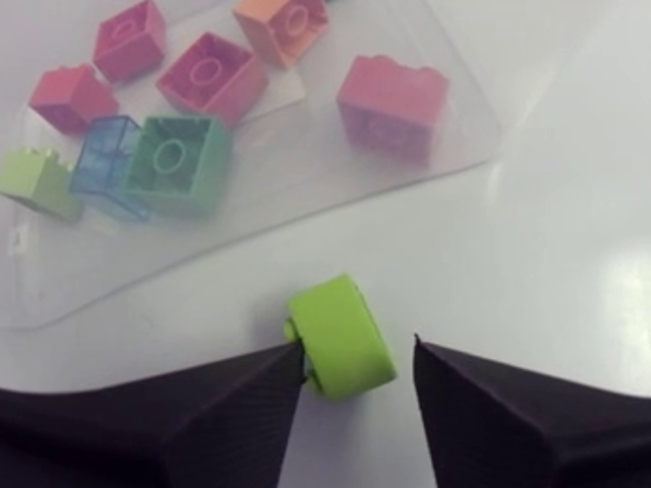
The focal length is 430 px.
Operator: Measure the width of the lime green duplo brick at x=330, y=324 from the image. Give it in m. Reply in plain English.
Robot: The lime green duplo brick at x=330, y=324 measures 0.018 meters across.
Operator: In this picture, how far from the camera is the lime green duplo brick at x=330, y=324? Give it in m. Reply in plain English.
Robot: Looking through the camera, the lime green duplo brick at x=330, y=324 is about 0.103 meters away.
